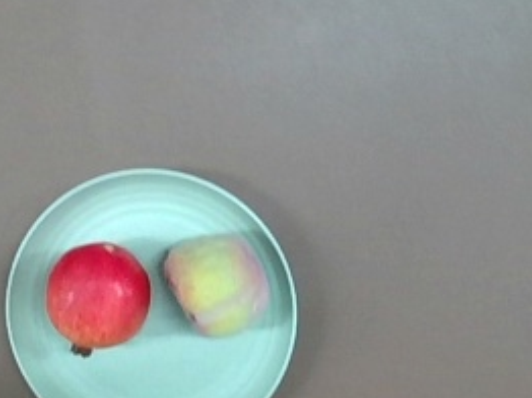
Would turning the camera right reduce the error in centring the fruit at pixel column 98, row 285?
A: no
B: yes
A
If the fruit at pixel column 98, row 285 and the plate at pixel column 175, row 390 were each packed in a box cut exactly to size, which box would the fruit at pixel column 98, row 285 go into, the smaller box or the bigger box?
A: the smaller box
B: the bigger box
A
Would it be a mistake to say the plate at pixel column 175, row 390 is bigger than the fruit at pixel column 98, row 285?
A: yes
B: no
B
